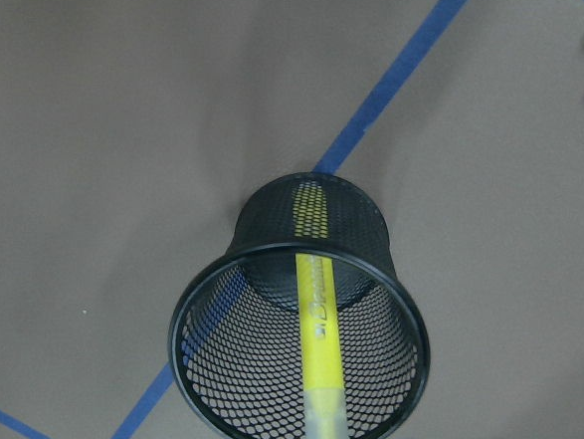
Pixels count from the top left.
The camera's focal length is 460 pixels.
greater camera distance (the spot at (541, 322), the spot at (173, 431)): spot at (173, 431)
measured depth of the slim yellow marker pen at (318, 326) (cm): 18.2
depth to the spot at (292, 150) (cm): 23.0
